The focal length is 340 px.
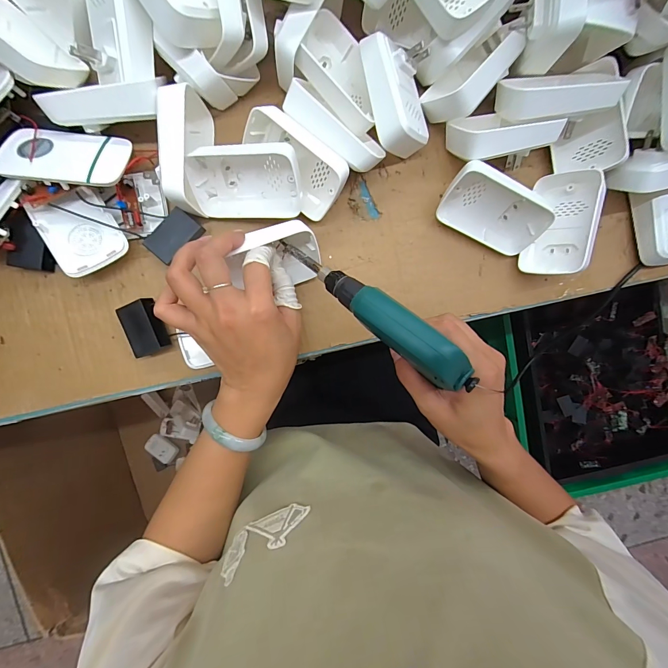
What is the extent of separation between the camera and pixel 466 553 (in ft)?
0.713

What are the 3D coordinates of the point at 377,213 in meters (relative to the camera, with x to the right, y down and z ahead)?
(0.044, -0.121, 0.342)

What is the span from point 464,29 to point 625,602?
17.14 inches

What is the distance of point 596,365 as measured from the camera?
30.22 inches

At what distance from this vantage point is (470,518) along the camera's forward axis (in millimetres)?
252

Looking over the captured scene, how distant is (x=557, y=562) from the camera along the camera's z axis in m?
0.238

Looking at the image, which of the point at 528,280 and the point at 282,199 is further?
the point at 528,280

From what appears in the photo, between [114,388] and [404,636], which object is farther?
[114,388]

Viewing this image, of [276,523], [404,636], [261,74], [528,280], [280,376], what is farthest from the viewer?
[528,280]

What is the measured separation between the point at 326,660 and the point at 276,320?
199mm

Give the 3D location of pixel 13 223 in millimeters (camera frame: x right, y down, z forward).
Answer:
(-274, -94, 291)

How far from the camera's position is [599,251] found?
36.4 centimetres

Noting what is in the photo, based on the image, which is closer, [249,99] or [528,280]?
[249,99]

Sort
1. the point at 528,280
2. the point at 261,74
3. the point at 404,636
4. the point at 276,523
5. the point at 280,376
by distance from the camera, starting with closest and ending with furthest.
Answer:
the point at 404,636 → the point at 276,523 → the point at 280,376 → the point at 261,74 → the point at 528,280

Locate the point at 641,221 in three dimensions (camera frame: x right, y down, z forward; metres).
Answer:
(0.314, -0.115, 0.346)

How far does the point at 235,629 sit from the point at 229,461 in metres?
0.131

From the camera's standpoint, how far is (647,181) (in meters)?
0.306

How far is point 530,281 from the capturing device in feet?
1.167

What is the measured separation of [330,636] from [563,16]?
0.443 m

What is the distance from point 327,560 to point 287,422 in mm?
319

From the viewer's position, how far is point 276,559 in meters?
0.210

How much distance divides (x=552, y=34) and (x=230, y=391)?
388 millimetres

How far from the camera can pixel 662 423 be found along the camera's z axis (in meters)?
0.791
